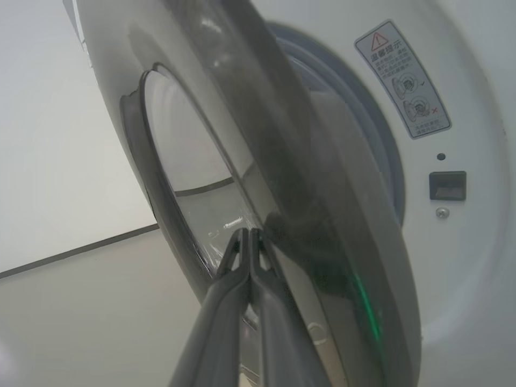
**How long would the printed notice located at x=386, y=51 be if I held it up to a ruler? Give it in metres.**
0.078

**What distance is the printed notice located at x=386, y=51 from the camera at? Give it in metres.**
0.167

